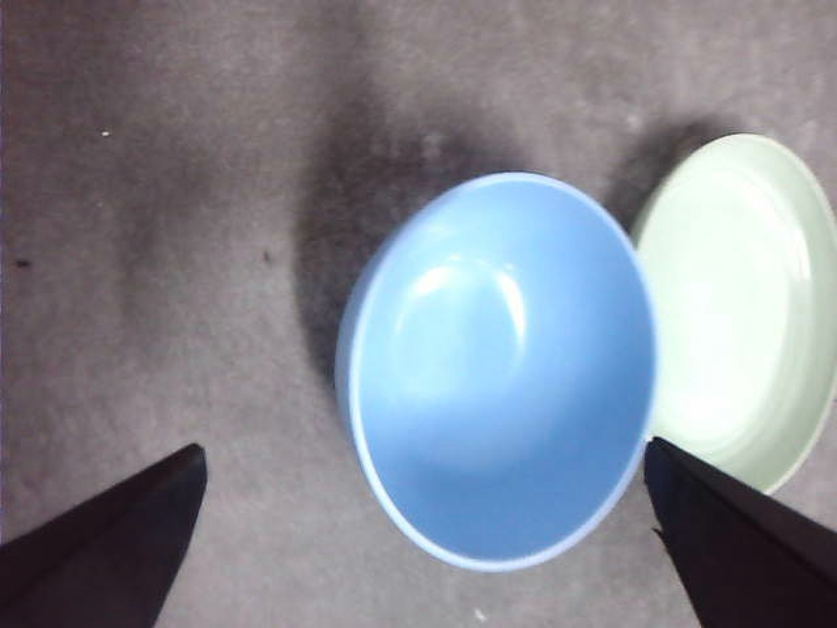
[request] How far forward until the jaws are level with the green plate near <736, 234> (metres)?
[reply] 0.239 metres.
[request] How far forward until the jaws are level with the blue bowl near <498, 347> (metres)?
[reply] 0.137 metres.
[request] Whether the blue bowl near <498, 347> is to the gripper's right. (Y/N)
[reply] Y.
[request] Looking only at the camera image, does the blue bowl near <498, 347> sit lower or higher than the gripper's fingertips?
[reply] Higher.
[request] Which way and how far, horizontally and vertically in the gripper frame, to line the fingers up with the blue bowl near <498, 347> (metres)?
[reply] Right 0.030 metres, then down 0.035 metres.
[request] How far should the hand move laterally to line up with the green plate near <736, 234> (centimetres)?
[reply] Right 18.0 centimetres.
